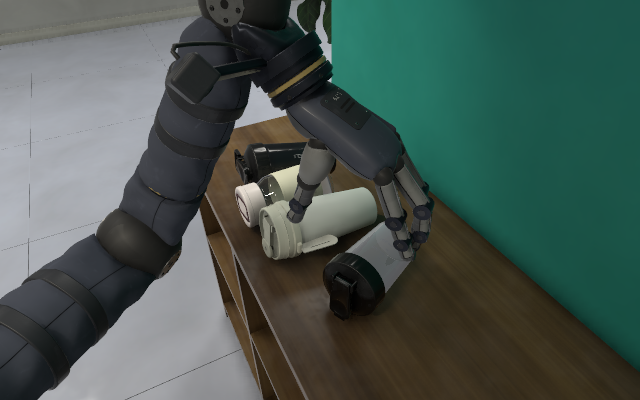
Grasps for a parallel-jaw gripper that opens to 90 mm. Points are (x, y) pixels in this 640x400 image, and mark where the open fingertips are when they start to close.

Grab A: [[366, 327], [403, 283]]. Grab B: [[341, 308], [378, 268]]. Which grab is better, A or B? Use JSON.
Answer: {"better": "B", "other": "misses"}

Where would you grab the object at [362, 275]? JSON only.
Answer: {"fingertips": [[321, 290], [383, 273]]}

